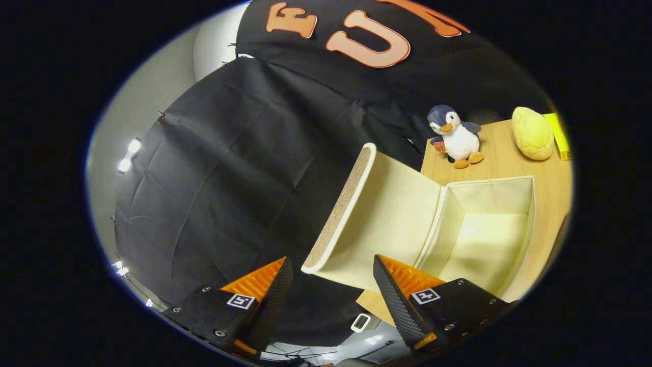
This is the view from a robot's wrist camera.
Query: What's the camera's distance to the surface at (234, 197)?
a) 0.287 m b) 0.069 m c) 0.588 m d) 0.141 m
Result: c
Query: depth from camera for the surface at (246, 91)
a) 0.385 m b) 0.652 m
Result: b
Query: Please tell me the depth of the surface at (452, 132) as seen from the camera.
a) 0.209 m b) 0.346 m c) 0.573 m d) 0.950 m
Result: b
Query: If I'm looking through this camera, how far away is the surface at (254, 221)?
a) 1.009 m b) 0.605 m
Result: b
